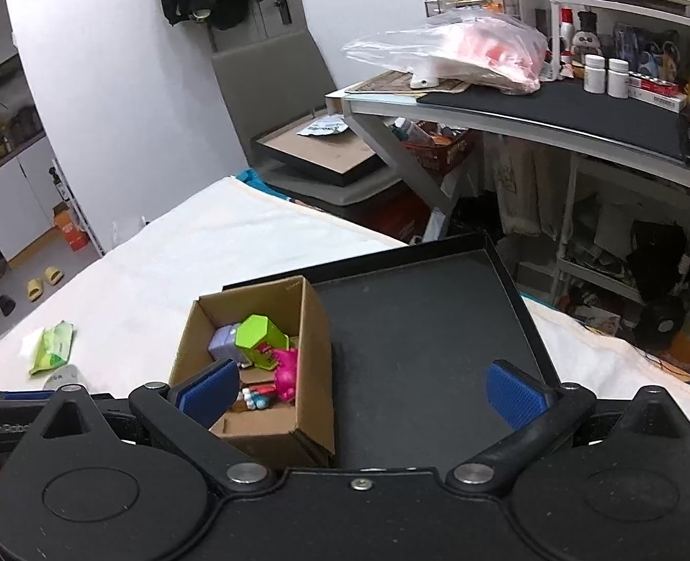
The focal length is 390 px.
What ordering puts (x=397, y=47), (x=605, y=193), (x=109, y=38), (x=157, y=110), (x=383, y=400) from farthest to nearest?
1. (x=157, y=110)
2. (x=109, y=38)
3. (x=605, y=193)
4. (x=397, y=47)
5. (x=383, y=400)

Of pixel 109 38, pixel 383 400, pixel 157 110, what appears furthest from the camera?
pixel 157 110

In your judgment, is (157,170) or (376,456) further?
(157,170)

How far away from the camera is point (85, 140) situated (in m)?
1.358

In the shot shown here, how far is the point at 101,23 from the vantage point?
45.09 inches

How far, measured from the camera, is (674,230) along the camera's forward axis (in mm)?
581

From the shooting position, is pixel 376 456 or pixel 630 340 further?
pixel 630 340

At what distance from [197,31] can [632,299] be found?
199.6 centimetres

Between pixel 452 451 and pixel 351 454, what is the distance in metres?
0.103

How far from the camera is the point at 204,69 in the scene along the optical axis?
62.77 inches

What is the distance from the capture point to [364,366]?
0.450m

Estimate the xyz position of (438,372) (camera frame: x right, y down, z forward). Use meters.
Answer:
(0.106, 0.105, 0.419)

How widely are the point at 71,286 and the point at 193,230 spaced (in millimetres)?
354

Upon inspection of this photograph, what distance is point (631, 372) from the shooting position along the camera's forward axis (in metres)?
0.334

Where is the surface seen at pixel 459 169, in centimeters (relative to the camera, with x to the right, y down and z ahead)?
(28.0, -27.1, 88.7)

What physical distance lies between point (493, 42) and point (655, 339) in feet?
2.102

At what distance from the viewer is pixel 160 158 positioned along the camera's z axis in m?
1.640

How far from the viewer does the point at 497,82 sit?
44.1 centimetres

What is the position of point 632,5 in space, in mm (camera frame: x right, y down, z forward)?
(395, -380, 312)

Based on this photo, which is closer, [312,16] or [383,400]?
[383,400]

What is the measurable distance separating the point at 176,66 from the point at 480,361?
1826 mm

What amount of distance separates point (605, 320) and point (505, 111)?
1.640 feet

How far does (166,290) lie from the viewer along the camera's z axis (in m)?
0.655
